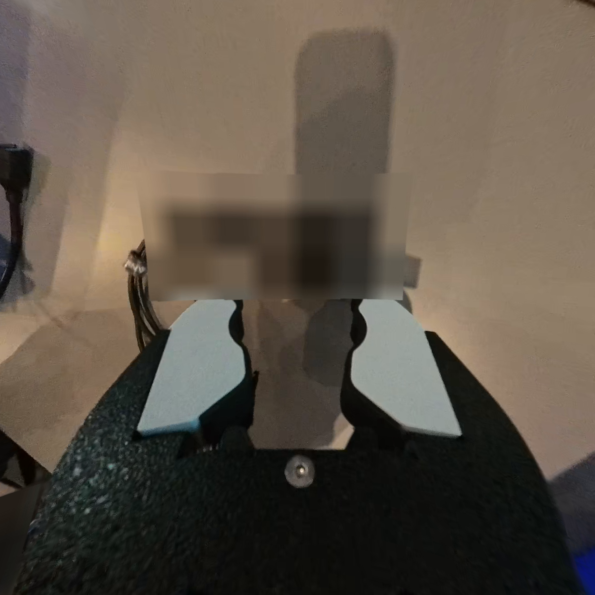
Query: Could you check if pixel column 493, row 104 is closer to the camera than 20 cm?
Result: yes
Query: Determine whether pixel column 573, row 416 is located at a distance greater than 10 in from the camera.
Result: no
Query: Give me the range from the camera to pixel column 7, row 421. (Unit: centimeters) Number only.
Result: 29.2
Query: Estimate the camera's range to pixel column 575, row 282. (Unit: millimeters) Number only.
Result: 117
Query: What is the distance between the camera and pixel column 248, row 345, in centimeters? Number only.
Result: 17.6
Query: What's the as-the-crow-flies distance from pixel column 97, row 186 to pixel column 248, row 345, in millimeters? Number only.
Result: 158
